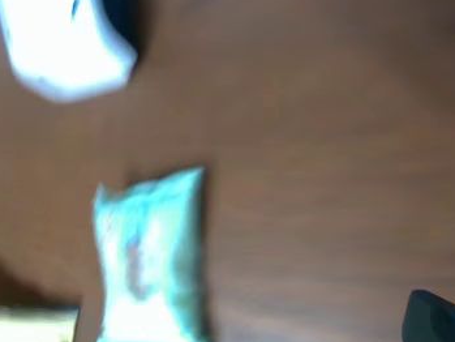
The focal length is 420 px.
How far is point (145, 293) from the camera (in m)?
0.291
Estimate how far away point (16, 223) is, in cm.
39.7
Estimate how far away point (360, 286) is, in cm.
25.2
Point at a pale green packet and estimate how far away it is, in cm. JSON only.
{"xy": [146, 218], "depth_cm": 29.9}
